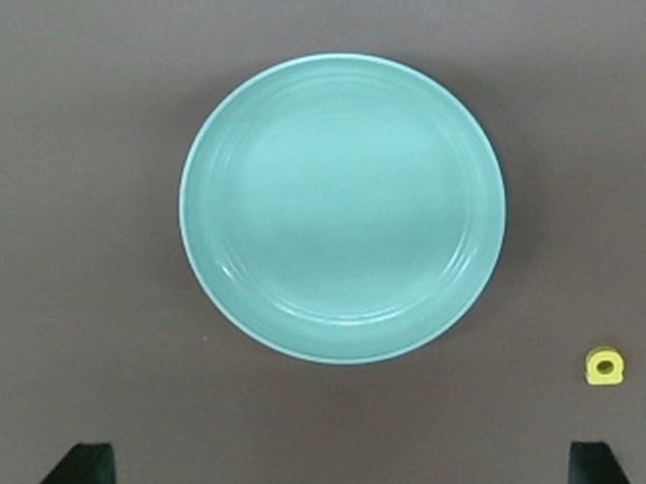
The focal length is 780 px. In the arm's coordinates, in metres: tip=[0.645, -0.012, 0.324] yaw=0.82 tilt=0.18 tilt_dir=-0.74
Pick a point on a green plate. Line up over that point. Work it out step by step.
Green plate: pixel (343, 198)
Spot straight below the gripper: (374, 129)
Error right in the picture ≈ -0.020 m
Error up in the picture ≈ -0.045 m
Picture right, in the arm's axes = (cos(yaw), sin(yaw)) = (cos(0.82), sin(0.82)) = (0.682, 0.731)
Picture up, in the arm's axes = (-sin(yaw), cos(yaw)) = (-0.731, 0.682)
Move = error right * picture right + error up * picture up = -0.020 * (0.682, 0.731) + (-0.045) * (-0.731, 0.682) = (0.019, -0.045) m
Target = tip + move = (0.645, -0.012) + (0.019, -0.045) = (0.664, -0.057) m
Length of the move = sqrt(0.019^2 + (-0.045)^2) = 0.049 m
Already lined up (within 0.02 m)? 0.049 >= 0.02, so no
